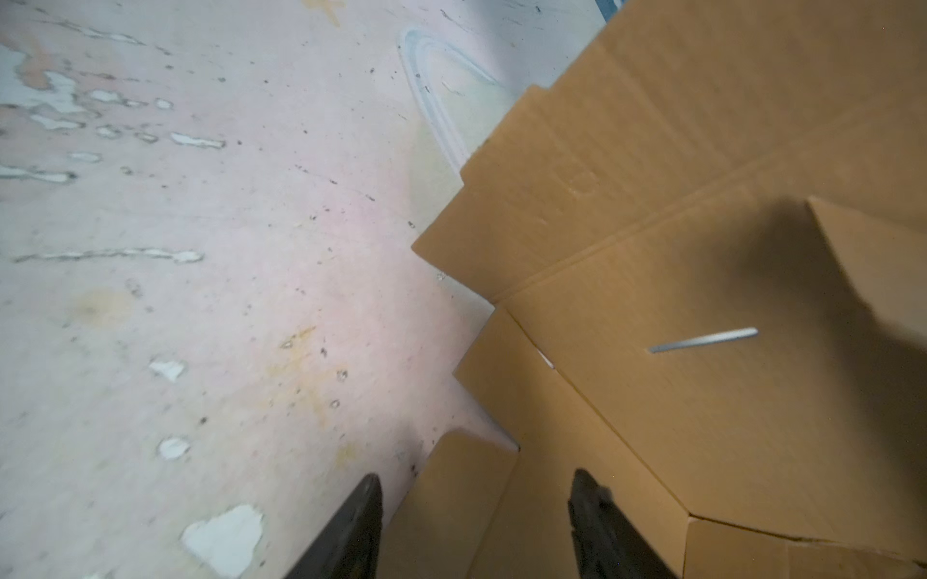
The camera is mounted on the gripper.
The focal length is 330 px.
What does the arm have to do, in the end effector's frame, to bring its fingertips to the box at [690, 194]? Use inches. 2 in to the right, 3 in up, 1 in forward
